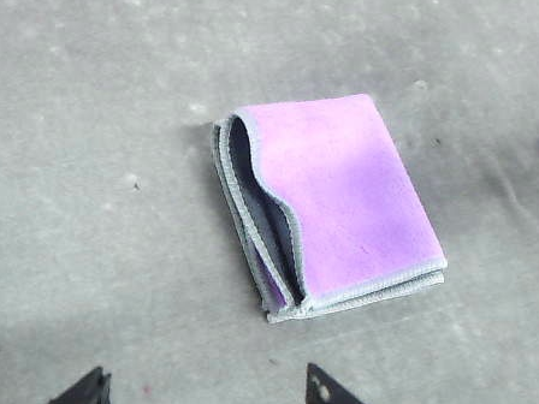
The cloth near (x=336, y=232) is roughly 10.9 cm across.
